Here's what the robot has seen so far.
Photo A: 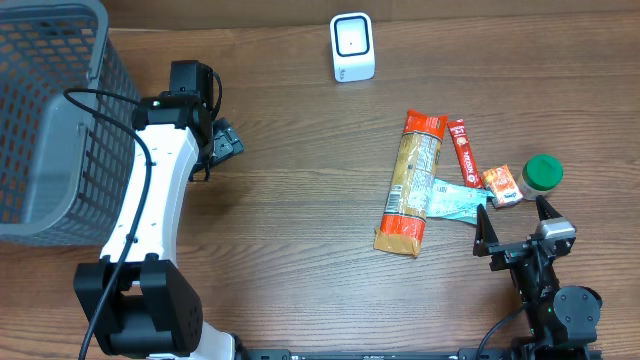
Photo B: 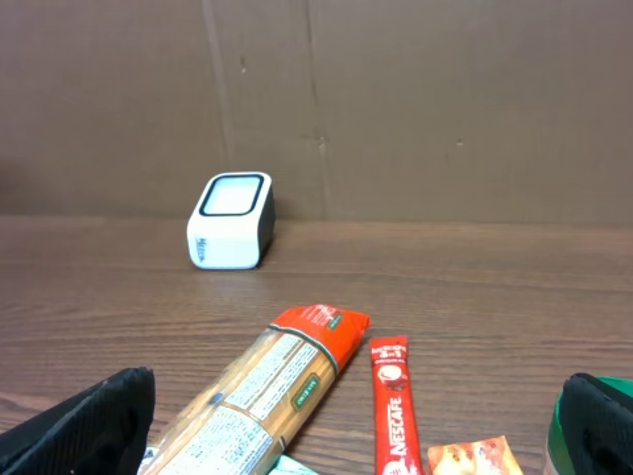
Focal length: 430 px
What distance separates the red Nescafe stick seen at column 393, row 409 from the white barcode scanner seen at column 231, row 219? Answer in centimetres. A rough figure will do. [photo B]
About 31 cm, straight-line.

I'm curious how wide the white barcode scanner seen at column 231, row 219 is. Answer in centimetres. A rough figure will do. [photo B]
11 cm wide.

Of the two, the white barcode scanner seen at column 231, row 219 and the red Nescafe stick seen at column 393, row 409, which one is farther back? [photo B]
The white barcode scanner is deeper.

